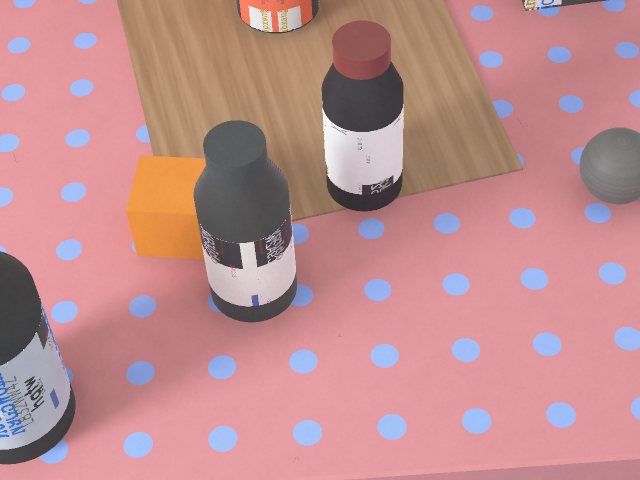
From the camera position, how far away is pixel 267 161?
630mm

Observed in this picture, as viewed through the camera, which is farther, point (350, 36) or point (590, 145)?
point (590, 145)

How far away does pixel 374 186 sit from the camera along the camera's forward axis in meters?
0.724

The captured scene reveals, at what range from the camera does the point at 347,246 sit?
727 mm

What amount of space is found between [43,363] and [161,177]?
0.140 meters

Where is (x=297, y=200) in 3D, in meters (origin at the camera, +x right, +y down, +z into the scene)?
(-0.013, -0.023, 0.747)

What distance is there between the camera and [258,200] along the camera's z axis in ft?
2.070

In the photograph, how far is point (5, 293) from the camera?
1.895 feet

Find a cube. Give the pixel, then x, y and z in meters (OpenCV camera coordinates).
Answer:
(165, 207), at (-0.082, -0.017, 0.696)

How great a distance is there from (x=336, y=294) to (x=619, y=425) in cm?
16.4

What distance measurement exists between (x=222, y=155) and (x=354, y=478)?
170 millimetres

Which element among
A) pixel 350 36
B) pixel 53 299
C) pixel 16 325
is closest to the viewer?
pixel 16 325

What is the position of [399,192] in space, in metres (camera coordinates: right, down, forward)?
(0.045, -0.027, 0.747)

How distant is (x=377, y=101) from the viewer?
0.676m

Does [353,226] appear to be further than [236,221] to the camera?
Yes

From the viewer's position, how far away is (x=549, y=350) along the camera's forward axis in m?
0.680

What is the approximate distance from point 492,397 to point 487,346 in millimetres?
31

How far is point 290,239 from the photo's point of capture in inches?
26.36
